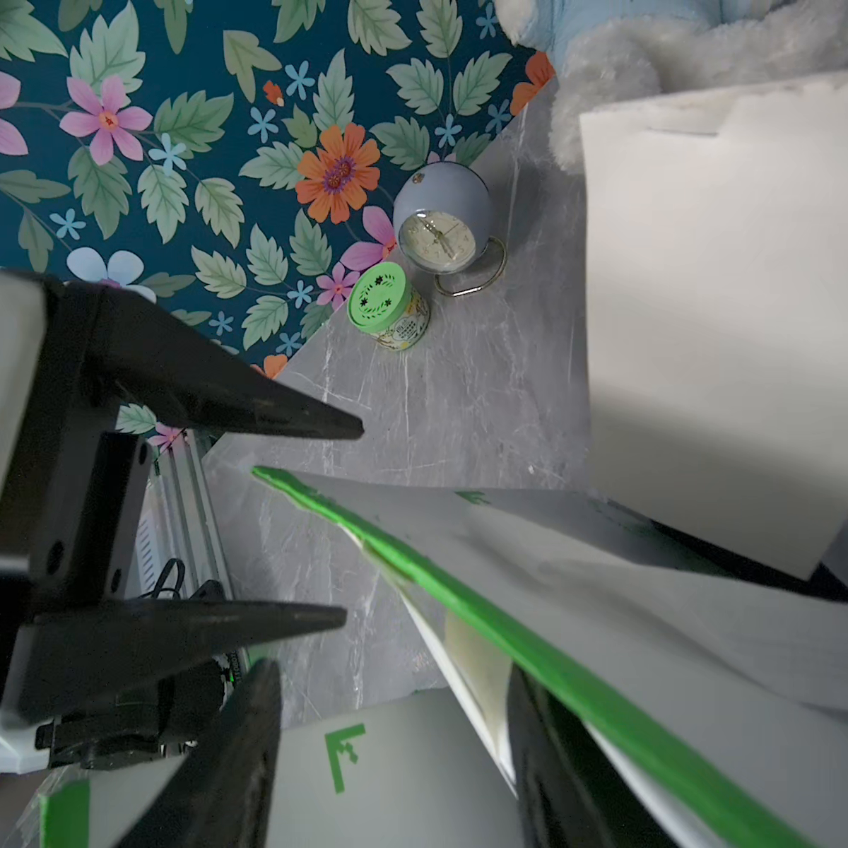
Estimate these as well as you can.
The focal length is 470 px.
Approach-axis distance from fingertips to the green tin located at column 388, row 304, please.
0.376m more.
